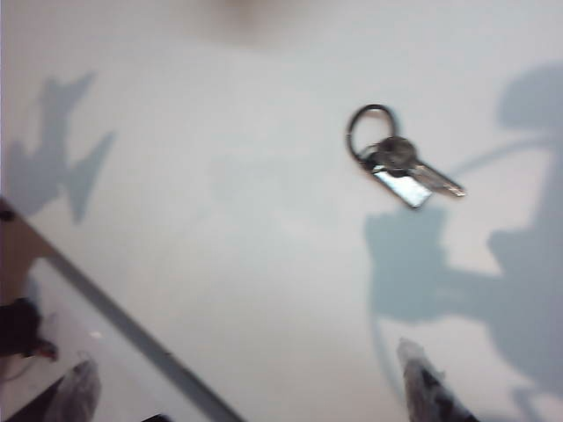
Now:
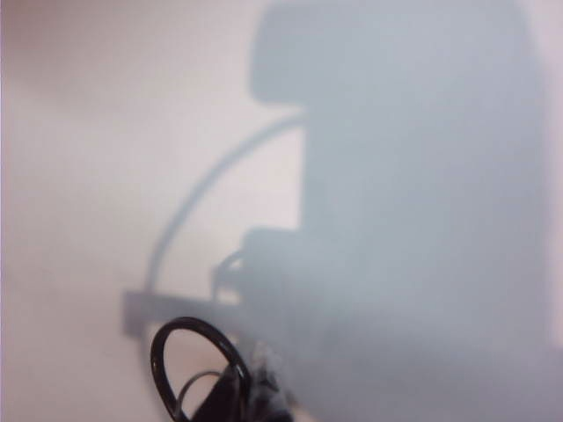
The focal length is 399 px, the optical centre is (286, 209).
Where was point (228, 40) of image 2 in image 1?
out of view
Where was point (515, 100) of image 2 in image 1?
out of view
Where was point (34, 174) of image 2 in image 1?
[248, 89]
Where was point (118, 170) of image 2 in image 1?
[290, 75]
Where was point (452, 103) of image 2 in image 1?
out of view
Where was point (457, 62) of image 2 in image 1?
out of view
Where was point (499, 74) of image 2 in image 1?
out of view
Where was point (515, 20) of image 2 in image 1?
out of view
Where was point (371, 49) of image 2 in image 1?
out of view
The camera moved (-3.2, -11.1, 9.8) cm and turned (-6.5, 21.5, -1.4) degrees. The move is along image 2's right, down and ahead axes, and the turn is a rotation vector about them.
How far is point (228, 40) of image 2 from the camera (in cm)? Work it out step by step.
Same point in image 1: out of view, so can't triangulate
Depth by eye ≈ 13.4 cm
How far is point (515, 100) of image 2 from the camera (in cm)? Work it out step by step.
Same point in image 1: out of view, so can't triangulate
Depth by eye ≈ 11.5 cm
